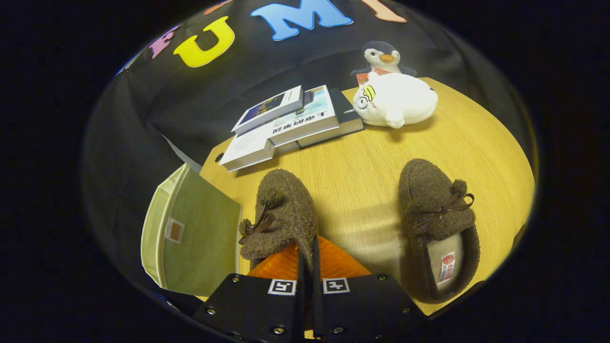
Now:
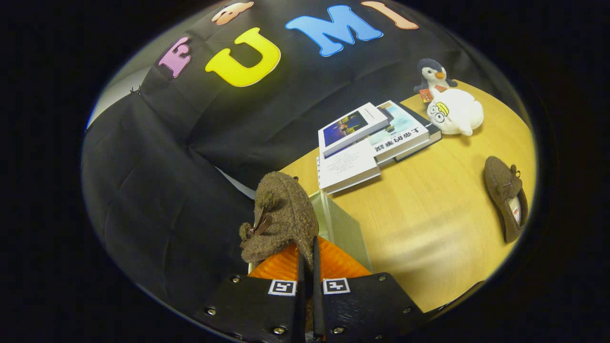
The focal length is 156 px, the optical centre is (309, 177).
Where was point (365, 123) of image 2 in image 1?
[279, 104]
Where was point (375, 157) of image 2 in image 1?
[270, 139]
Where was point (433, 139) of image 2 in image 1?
[348, 128]
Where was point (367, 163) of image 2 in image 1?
[259, 144]
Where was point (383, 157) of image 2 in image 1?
[279, 140]
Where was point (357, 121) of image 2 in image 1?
[275, 102]
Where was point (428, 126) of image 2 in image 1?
[346, 113]
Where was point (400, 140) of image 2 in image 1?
[299, 123]
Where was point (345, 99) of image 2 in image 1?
[287, 82]
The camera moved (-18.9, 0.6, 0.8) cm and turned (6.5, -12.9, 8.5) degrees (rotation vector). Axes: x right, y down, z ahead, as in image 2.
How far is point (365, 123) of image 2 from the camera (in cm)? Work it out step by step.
Match in image 1: (279, 104)
Lens distortion: too large to triangulate
Estimated depth ≈ 42.2 cm
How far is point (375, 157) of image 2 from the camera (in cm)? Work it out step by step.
Match in image 1: (270, 139)
Lens distortion: too large to triangulate
Estimated depth ≈ 36.5 cm
